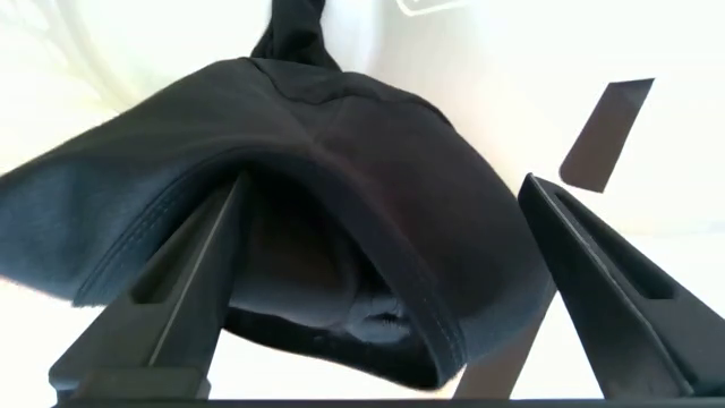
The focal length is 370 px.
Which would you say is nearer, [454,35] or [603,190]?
[454,35]

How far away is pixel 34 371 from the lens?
406 mm

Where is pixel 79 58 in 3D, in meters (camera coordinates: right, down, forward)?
(-0.284, -0.148, 0.368)

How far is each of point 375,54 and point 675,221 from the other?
0.406 m

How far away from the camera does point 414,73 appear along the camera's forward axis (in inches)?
14.83

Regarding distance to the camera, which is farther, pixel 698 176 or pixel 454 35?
pixel 698 176

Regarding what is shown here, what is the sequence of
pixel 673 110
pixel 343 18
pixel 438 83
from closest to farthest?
pixel 438 83
pixel 343 18
pixel 673 110

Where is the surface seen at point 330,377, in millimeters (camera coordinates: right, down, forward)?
(-44, 252, 534)

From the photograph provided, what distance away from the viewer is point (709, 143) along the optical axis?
429mm

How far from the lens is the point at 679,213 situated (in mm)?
435

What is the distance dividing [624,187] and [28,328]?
0.741 metres

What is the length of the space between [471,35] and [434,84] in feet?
0.180

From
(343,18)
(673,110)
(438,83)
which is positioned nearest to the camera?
(438,83)

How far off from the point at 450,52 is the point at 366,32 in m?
0.114

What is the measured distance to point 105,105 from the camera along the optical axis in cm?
38.2

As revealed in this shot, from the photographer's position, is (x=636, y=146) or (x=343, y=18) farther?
(x=636, y=146)

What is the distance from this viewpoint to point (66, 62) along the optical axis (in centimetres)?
36.5

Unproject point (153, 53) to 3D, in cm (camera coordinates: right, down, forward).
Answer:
(-21.4, -15.6, 37.7)

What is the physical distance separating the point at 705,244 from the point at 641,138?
0.158 meters

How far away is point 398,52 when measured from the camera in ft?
1.319

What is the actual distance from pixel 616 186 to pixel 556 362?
0.258 meters

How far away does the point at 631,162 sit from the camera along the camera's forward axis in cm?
49.2

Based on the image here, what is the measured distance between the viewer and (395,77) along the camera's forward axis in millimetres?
392
